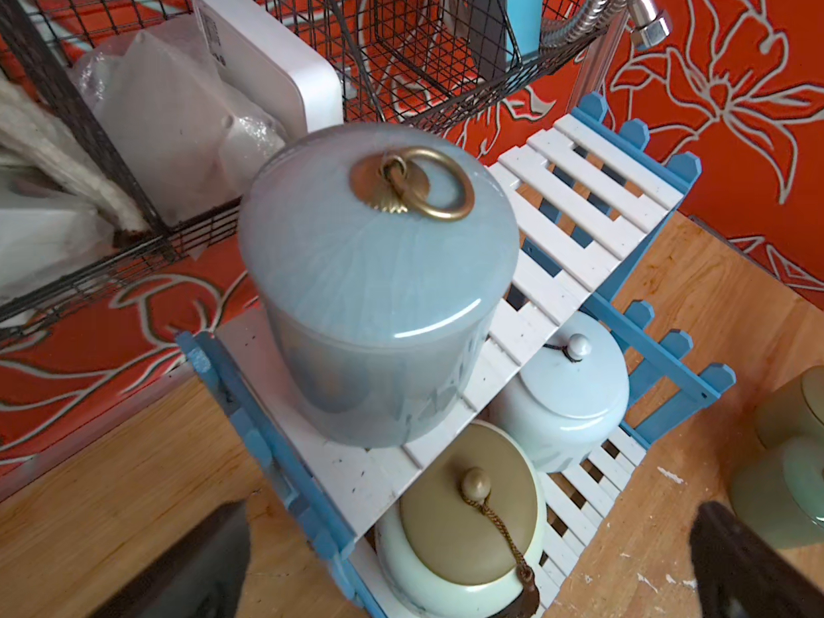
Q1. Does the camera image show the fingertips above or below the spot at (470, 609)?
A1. above

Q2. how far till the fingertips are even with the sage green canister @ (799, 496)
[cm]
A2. around 20.3 centimeters

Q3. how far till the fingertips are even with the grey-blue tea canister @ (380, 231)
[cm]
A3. around 4.3 centimeters

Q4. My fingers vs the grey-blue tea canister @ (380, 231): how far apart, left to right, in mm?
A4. 22 millimeters to the left

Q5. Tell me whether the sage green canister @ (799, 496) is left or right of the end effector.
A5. right

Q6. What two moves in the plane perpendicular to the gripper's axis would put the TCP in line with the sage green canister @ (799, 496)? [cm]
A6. 29.5 centimeters to the right, 25.7 centimeters down

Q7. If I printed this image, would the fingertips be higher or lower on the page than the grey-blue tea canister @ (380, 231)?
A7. lower

